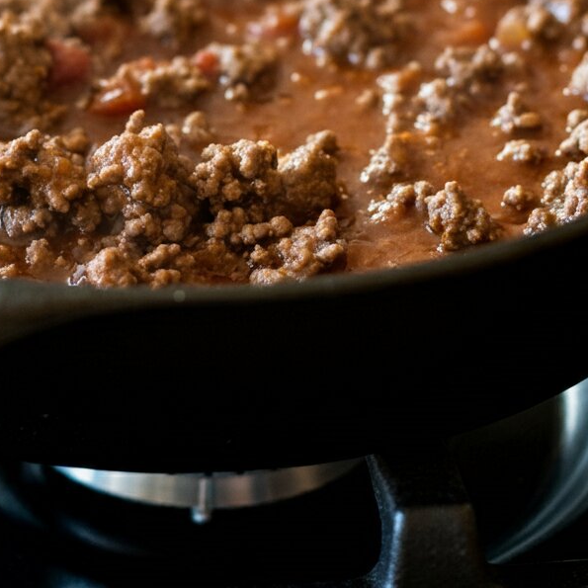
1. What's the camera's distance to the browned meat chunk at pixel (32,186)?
46.1 cm.
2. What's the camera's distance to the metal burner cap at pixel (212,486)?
44.9 cm.
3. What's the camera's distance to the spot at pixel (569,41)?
54.1 cm.
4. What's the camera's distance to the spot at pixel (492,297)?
38.5 cm.
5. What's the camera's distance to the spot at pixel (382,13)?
53.5 cm.
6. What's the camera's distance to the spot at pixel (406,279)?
37.1 cm.
